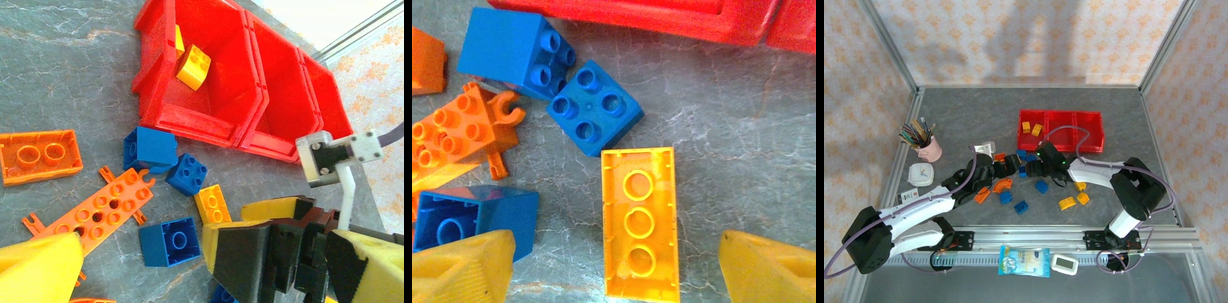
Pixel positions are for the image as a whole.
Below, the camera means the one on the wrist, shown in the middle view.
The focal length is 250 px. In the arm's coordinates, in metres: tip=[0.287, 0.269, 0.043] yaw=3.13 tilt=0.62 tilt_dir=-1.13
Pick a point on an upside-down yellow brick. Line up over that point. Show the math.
Upside-down yellow brick: pixel (639, 221)
Going straight down, the gripper lands at: (627, 233)
Error right in the picture ≈ 0.005 m
Error up in the picture ≈ 0.005 m
Picture right, in the arm's axes = (cos(yaw), sin(yaw)) = (cos(3.13), sin(3.13)) = (-1.000, 0.012)
Picture up, in the arm's axes = (-sin(yaw), cos(yaw)) = (-0.012, -1.000)
Move = error right * picture right + error up * picture up = 0.005 * (-1.000, 0.012) + 0.005 * (-0.012, -1.000) = (-0.005, -0.005) m
Goal = tip + move = (0.287, 0.269) + (-0.005, -0.005) = (0.282, 0.264) m
Length of the move = sqrt((-0.005)^2 + (-0.005)^2) = 0.007 m
Lined up before the move (within 0.02 m)? 0.007 < 0.02, so yes
